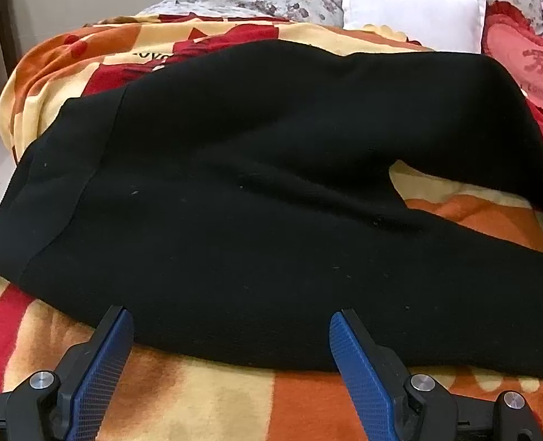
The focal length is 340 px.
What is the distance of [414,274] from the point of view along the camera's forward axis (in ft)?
0.66

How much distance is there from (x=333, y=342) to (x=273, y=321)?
0.06 meters

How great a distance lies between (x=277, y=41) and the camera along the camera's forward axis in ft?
0.89

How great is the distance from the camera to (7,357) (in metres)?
0.14

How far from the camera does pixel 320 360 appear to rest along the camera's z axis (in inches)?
6.47

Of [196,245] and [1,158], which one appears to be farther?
[1,158]

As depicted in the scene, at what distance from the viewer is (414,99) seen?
9.64 inches

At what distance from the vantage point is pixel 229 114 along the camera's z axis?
0.820 feet

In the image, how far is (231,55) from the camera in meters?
0.25

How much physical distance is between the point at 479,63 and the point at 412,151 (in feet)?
0.32

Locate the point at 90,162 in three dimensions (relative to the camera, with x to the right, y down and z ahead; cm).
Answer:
(-12.7, -4.2, 21.6)

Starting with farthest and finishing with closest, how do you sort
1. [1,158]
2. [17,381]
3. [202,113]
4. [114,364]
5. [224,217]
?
[1,158]
[202,113]
[224,217]
[17,381]
[114,364]

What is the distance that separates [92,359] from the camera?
0.254 feet

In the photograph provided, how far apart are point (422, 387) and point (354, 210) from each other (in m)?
0.16

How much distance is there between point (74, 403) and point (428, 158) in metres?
0.27

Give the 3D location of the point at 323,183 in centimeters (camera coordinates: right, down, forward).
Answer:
(3.8, -2.7, 24.8)

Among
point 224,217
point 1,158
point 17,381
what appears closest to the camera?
point 17,381

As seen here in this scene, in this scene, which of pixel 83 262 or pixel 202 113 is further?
pixel 202 113

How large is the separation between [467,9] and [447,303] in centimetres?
84.9

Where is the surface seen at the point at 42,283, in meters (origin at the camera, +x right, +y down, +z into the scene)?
(-0.125, 0.035, 0.156)

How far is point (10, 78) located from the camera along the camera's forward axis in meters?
0.36

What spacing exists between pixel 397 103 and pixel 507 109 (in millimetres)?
97

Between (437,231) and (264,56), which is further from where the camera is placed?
(264,56)
